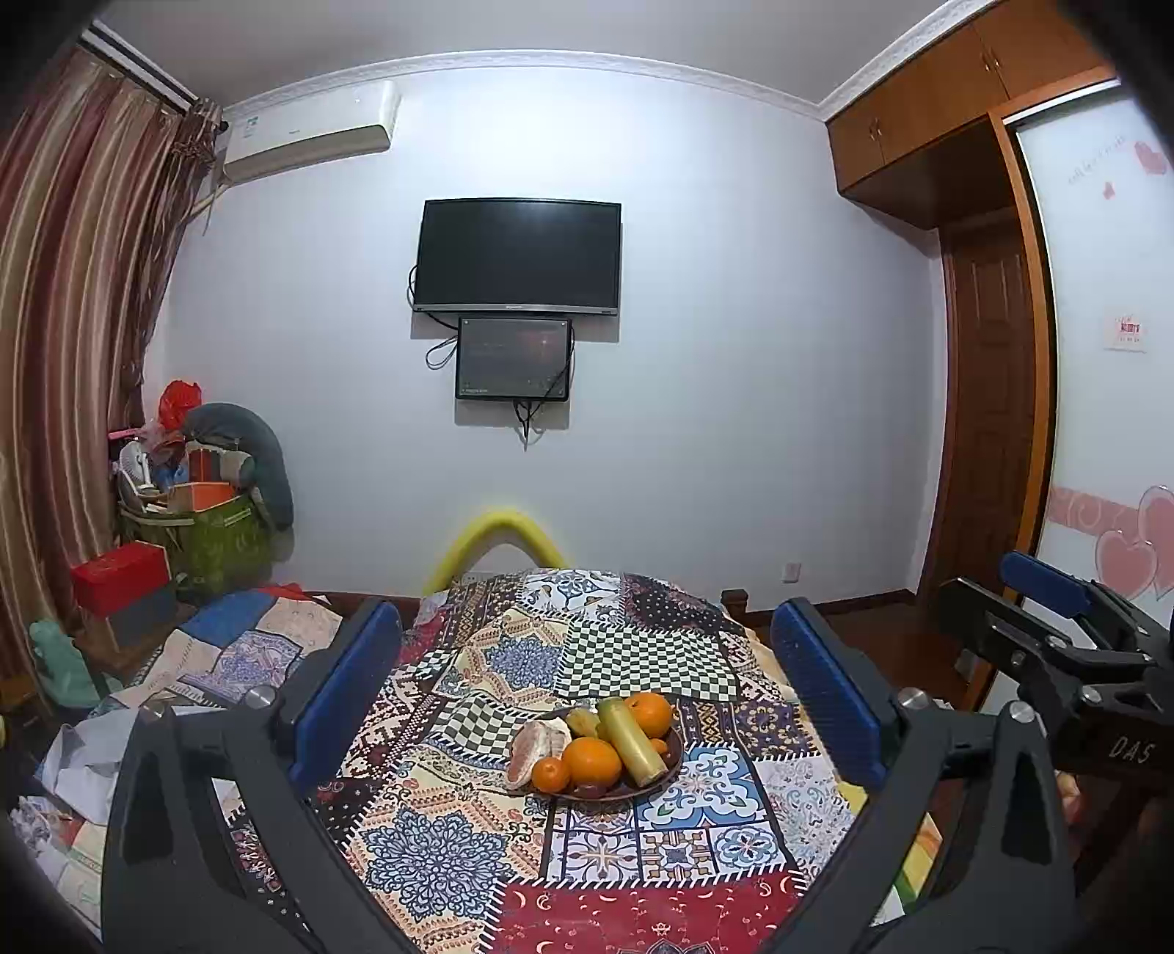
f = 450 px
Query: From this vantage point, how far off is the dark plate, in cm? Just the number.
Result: 37.3
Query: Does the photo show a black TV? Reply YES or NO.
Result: YES
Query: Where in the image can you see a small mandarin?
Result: column 551, row 775
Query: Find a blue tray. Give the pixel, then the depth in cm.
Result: can't see any blue tray
